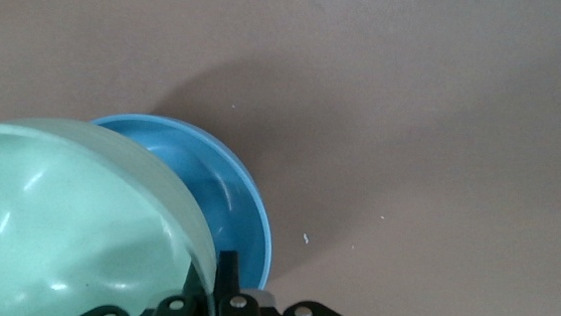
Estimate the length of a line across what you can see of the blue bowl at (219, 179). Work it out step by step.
True size: about 10.1 cm
Opposite edges: (142, 114), (270, 256)
Size in the image = sqrt((270 - 142)^2 + (256 - 114)^2) = 191 px
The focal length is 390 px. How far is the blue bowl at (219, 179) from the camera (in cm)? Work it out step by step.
Depth = focal length * true size / size in the image = 390 * 10.1 / 191 = 20.6 cm
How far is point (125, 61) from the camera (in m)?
0.232
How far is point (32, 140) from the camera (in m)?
0.160
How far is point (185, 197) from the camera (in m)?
0.142
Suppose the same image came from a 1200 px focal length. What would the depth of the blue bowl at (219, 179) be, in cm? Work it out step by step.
Depth = focal length * true size / size in the image = 1200 * 10.1 / 191 = 63.5 cm
